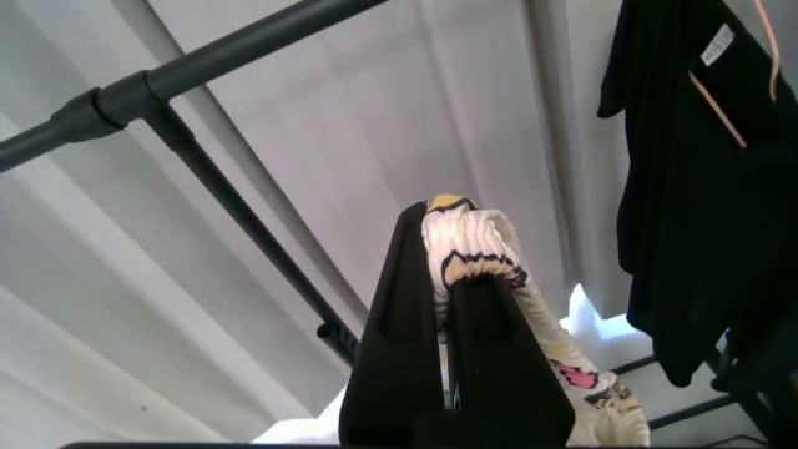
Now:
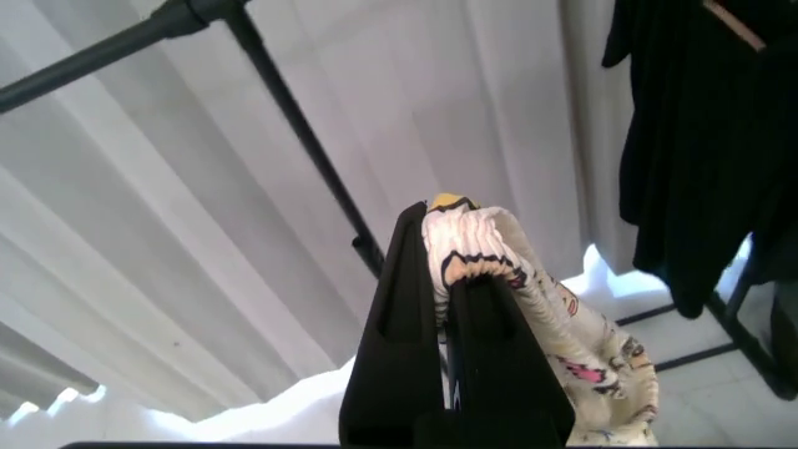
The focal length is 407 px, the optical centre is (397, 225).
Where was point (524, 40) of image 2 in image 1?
[499, 92]
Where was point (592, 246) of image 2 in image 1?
[578, 286]
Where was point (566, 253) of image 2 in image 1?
[553, 299]
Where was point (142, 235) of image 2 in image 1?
[99, 298]
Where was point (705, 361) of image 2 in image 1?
[701, 412]
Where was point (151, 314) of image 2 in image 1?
[113, 378]
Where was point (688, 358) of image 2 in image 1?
[684, 409]
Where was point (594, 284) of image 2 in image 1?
[580, 325]
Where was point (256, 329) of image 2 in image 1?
[229, 386]
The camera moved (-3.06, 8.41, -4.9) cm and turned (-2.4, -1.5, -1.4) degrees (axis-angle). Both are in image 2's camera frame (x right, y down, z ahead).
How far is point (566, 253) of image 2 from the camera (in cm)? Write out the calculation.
Same point in image 1: (553, 299)
Lens distortion: small
Without the rotation = (553, 299) rotated by (2.4, 1.5, 1.4) degrees = (563, 286)
Disparity in y = 286 - 253 = 33 px
Pixels from centre = 286 - 225 = 61 px
Depth = (focal length · move down - pixels from centre · move ahead) / disparity = (407 · 8.41 - 61 · (-4.9)) / 33 = (3422.87 - (-298.9)) / 33 = 3721.77 / 33 = 112.8 cm
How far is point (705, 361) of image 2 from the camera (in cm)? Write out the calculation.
Same point in image 1: (701, 412)
Lens distortion: small
Without the rotation = (701, 412) rotated by (2.4, 1.5, 1.4) degrees = (708, 403)
Disparity in y = 403 - 361 = 42 px
Pixels from centre = 403 - 225 = 178 px
Depth = (focal length · move down - pixels from centre · move ahead) / disparity = (407 · 8.41 - 178 · (-4.9)) / 42 = (3422.87 - (-872.2)) / 42 = 4295.07 / 42 = 102.3 cm
